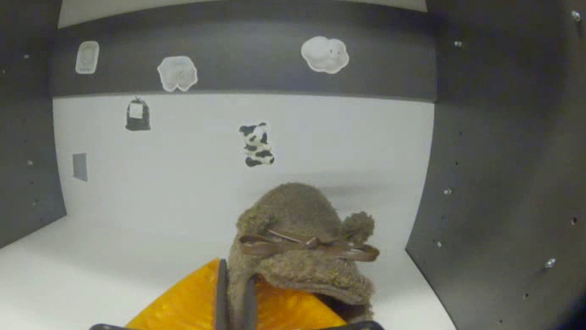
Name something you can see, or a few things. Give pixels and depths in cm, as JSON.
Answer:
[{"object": "white shelf", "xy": [94, 285], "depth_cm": 19.8}]

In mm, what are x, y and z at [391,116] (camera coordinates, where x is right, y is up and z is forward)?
(112, 59, 288)

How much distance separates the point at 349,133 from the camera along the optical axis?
0.29 m

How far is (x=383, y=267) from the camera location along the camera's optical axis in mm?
303

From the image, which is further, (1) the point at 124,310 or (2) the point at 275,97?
(2) the point at 275,97

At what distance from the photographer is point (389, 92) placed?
280 millimetres

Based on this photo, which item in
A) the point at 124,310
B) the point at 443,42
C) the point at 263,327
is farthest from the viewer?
the point at 443,42

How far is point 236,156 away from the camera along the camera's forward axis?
0.979 feet

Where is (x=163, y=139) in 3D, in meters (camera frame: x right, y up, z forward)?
(-0.150, 0.032, 0.291)

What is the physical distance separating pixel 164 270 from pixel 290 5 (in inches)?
14.17

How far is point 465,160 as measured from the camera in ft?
0.75

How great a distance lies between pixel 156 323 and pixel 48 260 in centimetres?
27.6

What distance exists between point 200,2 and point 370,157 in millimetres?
279

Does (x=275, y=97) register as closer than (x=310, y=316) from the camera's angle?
No

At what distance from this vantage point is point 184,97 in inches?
10.92

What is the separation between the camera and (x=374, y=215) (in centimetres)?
32.2

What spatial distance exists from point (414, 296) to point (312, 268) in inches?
8.13

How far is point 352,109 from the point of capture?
0.937ft
